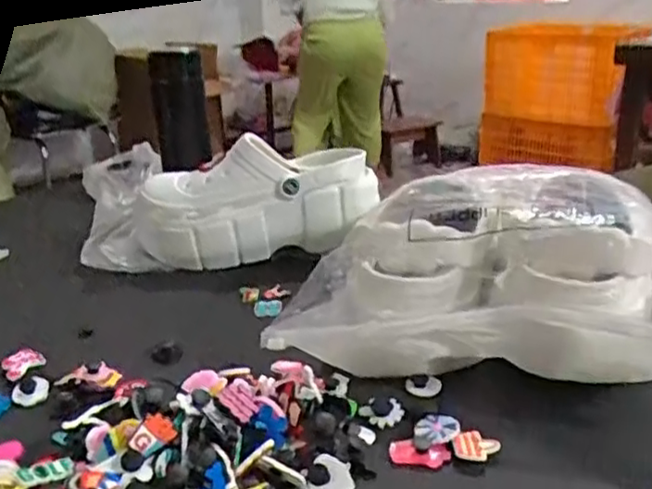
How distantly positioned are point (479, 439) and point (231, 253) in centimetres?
34.2

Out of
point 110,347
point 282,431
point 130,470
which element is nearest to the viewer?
point 130,470

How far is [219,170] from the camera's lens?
64.7 cm

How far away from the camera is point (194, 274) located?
0.67 metres

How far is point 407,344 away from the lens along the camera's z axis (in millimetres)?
442

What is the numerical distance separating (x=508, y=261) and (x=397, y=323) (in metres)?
0.08

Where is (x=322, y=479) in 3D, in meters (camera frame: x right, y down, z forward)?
(-0.002, 0.129, 0.371)

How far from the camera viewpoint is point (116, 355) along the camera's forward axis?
0.52m

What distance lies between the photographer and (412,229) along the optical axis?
46.8 cm

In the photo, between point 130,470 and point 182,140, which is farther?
point 182,140

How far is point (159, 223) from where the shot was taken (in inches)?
25.62

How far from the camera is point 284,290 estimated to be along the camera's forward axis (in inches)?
24.03

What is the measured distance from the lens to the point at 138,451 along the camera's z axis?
0.36 meters

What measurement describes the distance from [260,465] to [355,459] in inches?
2.13

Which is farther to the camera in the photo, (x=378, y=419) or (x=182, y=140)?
(x=182, y=140)

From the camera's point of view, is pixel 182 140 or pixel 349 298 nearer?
pixel 349 298

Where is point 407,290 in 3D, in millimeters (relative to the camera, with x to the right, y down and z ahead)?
(55, 31, 451)

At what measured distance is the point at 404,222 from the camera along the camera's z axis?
1.548 feet

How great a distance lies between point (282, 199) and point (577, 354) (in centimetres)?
32.9

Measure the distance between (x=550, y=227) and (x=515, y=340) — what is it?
0.08 m

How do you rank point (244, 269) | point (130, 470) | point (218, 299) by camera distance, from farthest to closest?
point (244, 269) > point (218, 299) > point (130, 470)

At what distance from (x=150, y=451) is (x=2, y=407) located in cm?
15.3

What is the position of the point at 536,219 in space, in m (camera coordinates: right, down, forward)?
(0.135, -0.016, 0.432)
